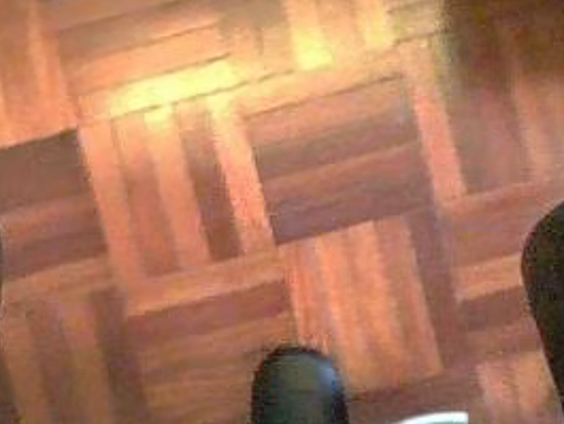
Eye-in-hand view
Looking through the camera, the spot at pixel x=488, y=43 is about 65.1 centimeters away.
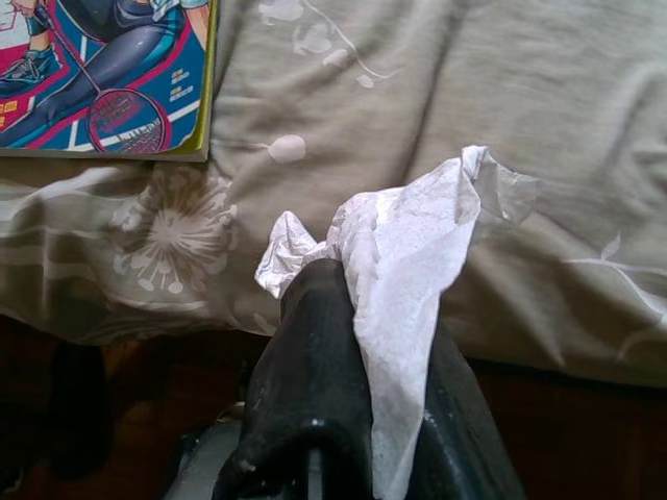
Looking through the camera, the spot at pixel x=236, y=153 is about 24.9 centimeters away.
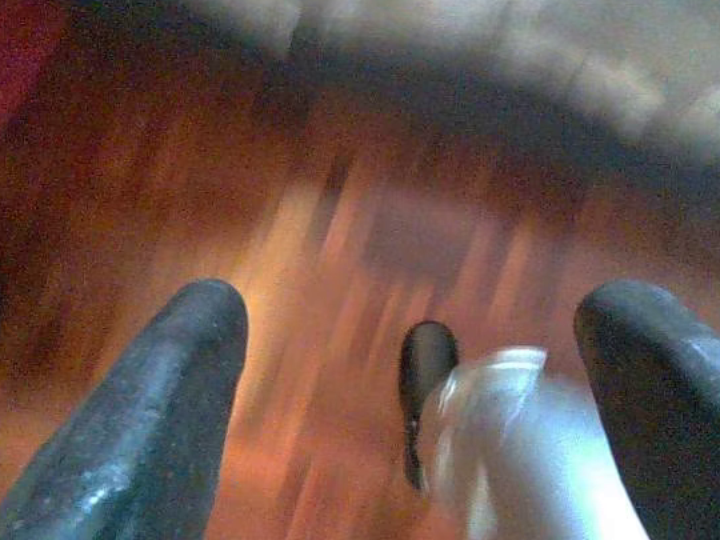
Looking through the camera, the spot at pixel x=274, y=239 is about 65.3 centimeters away.
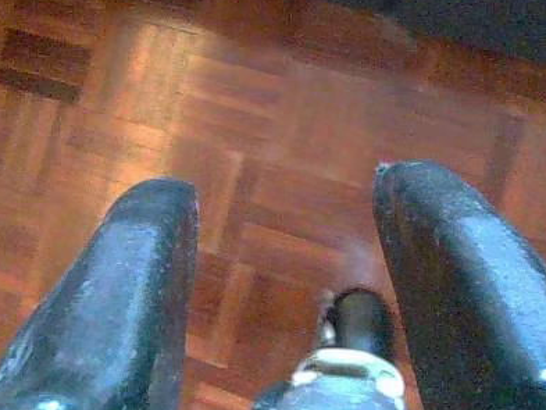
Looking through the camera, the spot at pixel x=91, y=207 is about 70.9 centimeters away.
